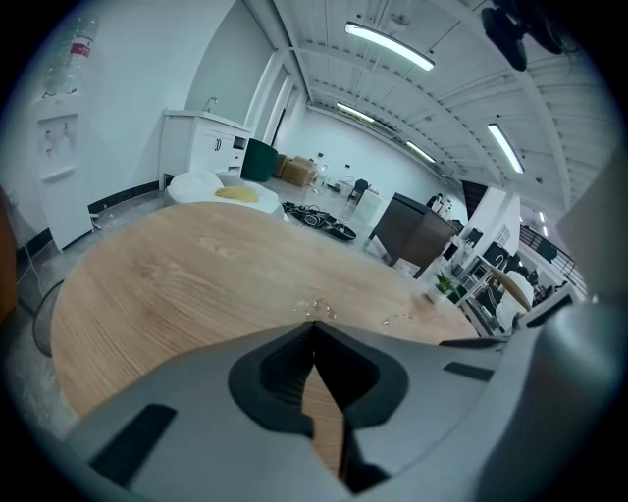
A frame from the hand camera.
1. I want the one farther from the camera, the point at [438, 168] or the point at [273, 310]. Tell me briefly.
The farther one is the point at [438, 168].
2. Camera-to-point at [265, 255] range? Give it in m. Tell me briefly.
It's roughly 0.263 m from the lens.
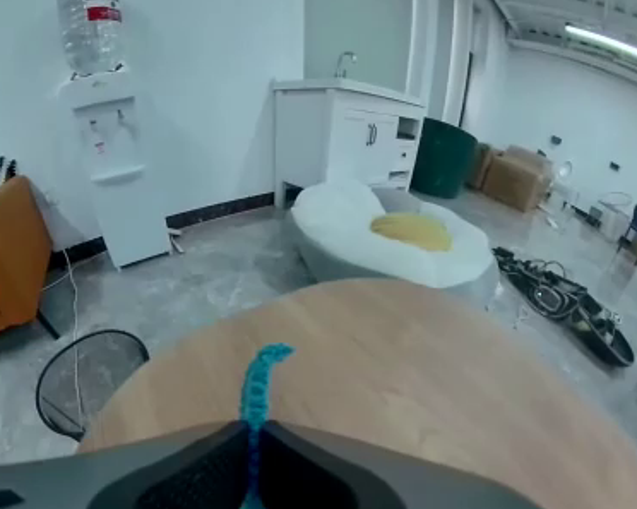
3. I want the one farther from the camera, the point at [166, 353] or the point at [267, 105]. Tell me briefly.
The farther one is the point at [267, 105].
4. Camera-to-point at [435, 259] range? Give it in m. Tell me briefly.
It's roughly 0.889 m from the lens.
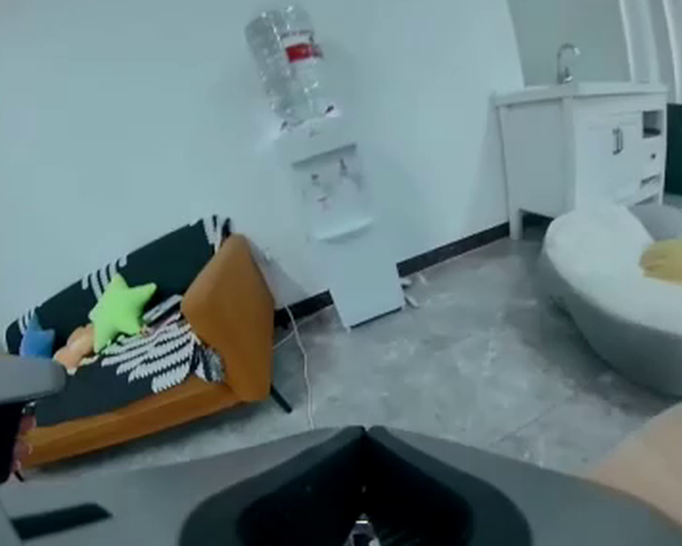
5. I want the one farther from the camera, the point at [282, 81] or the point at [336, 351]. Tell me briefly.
The farther one is the point at [336, 351].
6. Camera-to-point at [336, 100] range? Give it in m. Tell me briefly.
It's roughly 1.075 m from the lens.
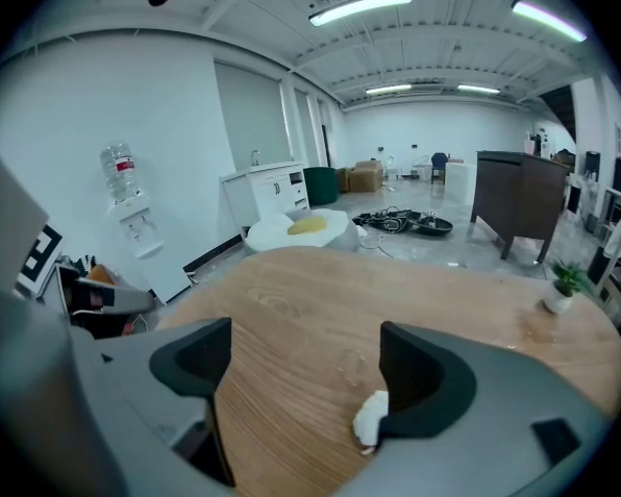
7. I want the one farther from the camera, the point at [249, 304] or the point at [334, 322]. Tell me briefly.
The farther one is the point at [249, 304].
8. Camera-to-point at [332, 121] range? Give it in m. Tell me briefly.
It's roughly 3.849 m from the lens.
